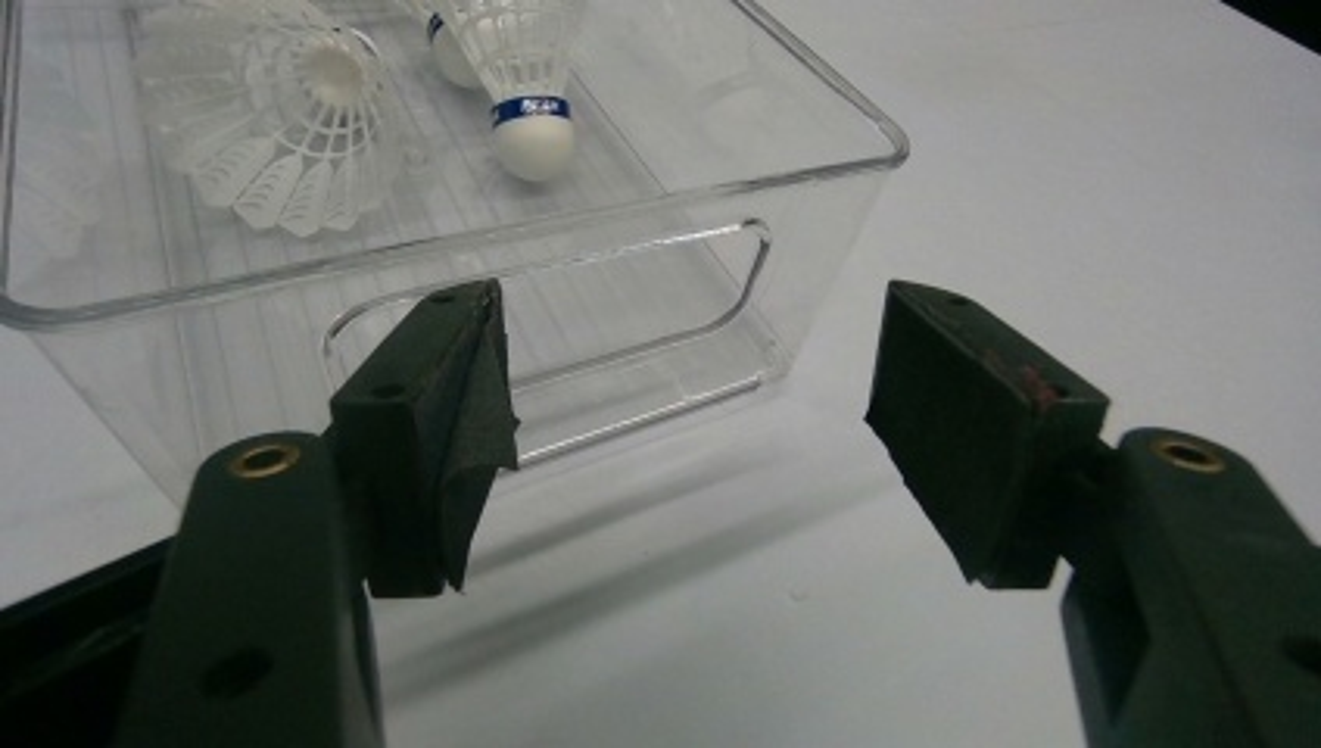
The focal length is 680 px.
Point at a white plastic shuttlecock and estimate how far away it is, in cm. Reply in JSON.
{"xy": [269, 98], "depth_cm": 20.8}
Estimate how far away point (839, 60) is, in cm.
34.0
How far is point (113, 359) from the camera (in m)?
0.087
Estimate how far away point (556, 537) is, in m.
0.157
